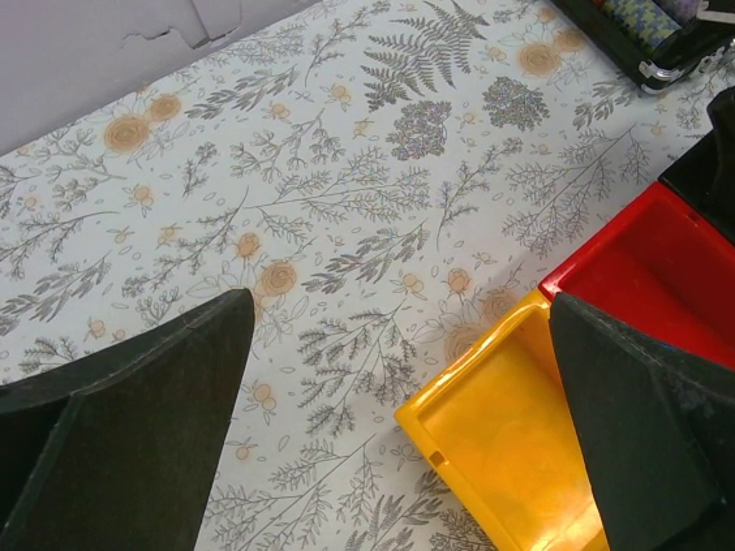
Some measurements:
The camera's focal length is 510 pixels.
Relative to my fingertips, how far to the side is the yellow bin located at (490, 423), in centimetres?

right 6.1

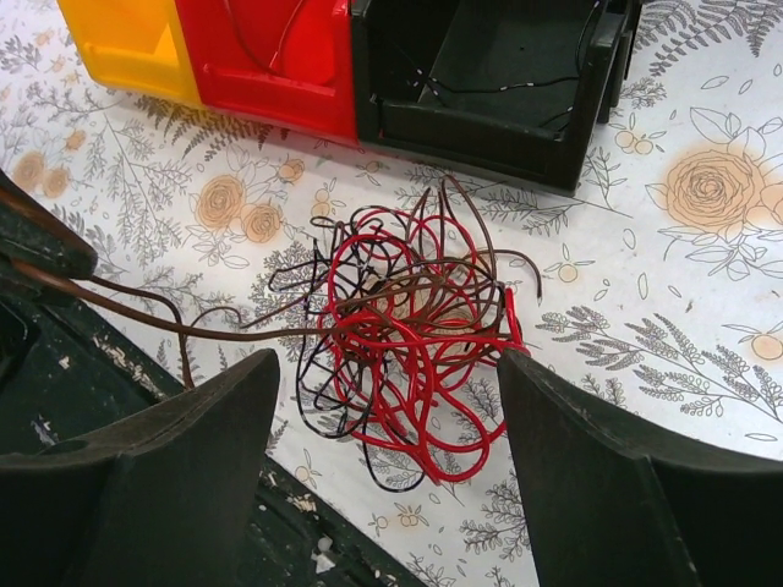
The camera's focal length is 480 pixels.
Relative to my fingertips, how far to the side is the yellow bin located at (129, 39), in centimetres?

left 20.1

